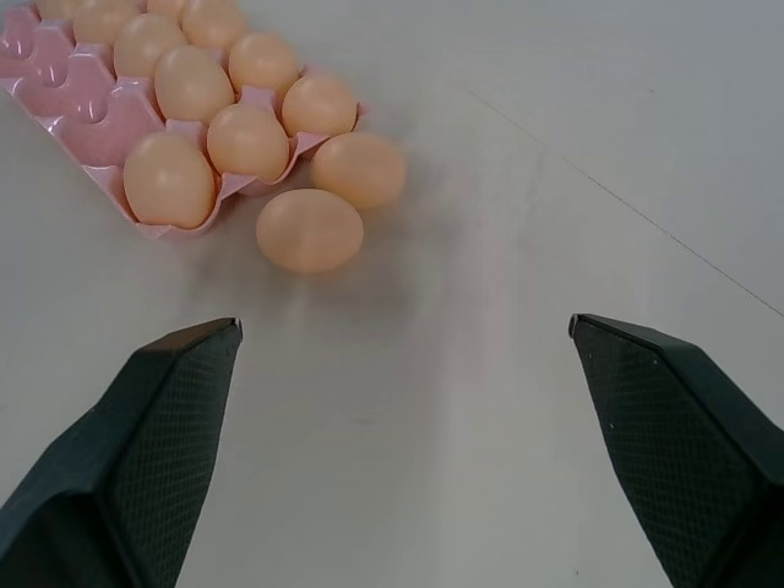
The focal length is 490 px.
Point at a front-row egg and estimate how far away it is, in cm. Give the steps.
Location: (320, 104)
Endpoints: (283, 104), (357, 104)
Apparent size = 357 - 283 = 74 px
True size ≈ 4.0 cm
Distance = focal length × true size / apparent size = 490 × 4.0 / 74 = 26.5 cm
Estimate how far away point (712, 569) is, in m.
0.062
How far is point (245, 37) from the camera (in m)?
0.277
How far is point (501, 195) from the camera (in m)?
0.271
